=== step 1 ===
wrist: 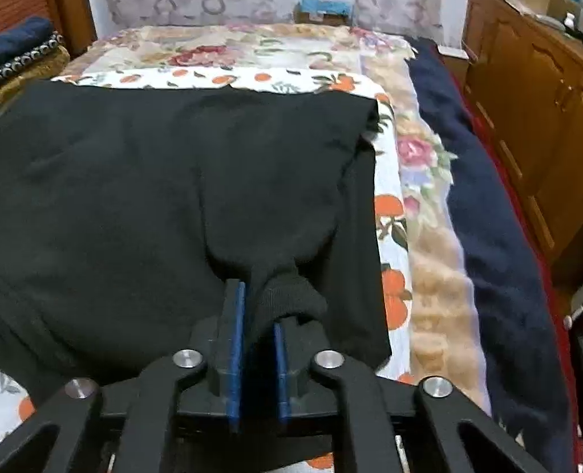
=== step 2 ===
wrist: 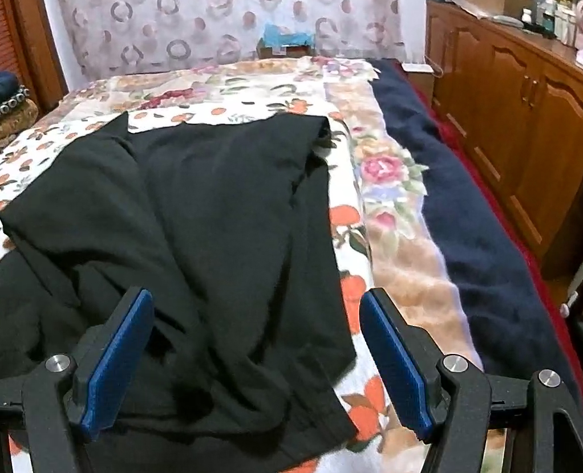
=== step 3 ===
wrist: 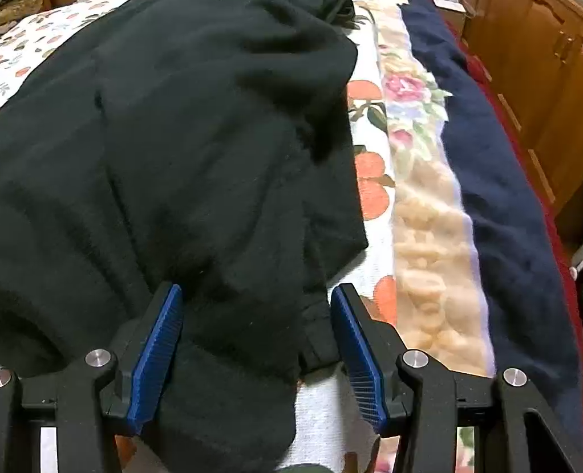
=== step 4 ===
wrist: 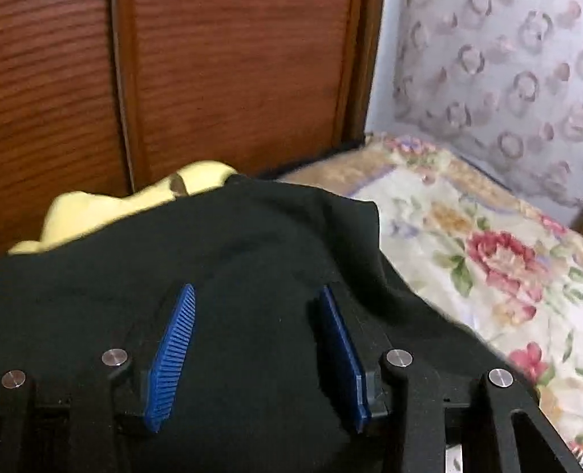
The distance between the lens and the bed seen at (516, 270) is 27.1 inches.
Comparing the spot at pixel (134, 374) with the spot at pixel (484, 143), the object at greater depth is the spot at pixel (484, 143).
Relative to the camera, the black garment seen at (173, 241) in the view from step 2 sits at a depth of 8.0 inches.
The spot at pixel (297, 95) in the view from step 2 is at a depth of 39.7 inches.
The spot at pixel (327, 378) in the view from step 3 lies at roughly 4.5 inches from the camera.
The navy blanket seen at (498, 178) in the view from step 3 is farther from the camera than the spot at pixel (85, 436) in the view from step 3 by 17.2 inches.
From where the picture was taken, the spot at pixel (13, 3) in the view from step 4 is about 15.2 inches away.
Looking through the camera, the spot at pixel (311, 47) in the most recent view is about 33.9 inches away.
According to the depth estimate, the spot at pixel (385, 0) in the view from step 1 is 61.9 inches from the camera.
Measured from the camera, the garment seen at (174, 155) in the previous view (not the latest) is 5.0 inches away.
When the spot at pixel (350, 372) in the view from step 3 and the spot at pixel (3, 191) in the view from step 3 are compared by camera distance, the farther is the spot at pixel (3, 191) in the view from step 3.
